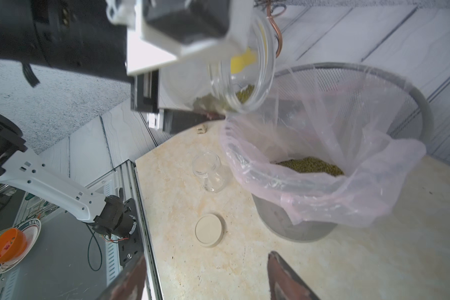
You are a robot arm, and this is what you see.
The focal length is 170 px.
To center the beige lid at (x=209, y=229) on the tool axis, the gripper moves 0.2cm right and 26.3cm down.
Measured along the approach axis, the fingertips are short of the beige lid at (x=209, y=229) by 25.7cm.
